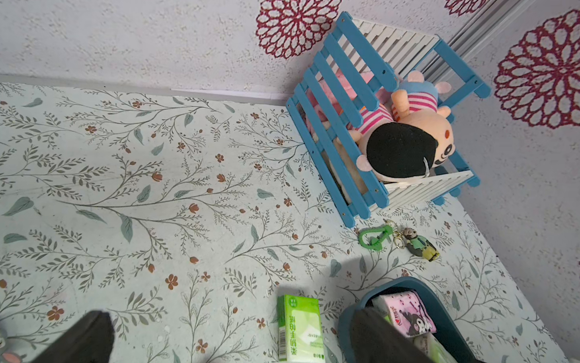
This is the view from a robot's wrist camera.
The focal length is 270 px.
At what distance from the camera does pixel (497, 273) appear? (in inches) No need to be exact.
Estimated at 27 inches.
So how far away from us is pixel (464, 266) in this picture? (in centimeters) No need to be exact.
Maybe 65 centimeters.
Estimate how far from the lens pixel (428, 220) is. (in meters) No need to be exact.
0.67 meters from the camera.
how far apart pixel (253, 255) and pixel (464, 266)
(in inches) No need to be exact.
My estimate is 19 inches.
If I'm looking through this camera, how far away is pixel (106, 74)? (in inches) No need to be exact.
It's about 17 inches away.
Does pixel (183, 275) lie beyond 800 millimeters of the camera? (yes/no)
No.
